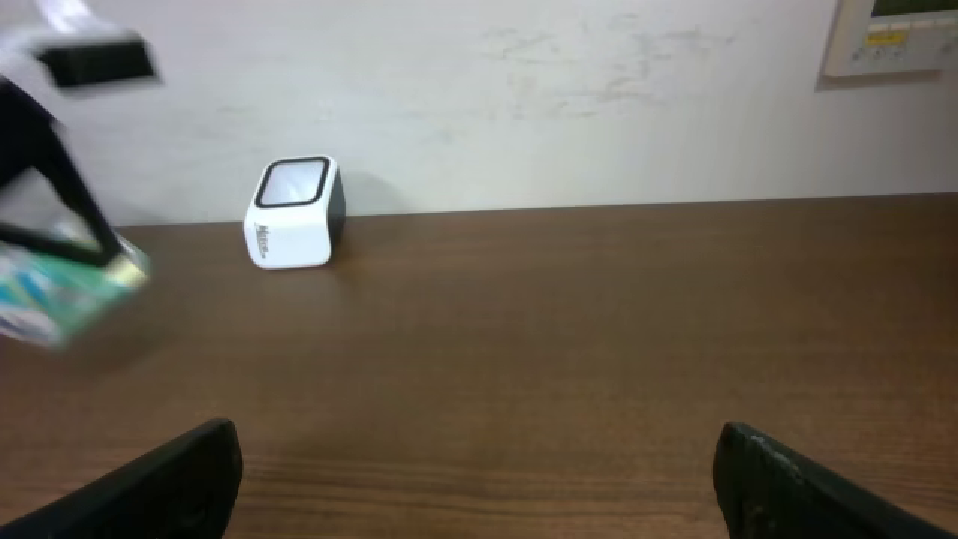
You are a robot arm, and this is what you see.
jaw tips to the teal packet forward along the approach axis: 6 inches
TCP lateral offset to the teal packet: left: 9 inches
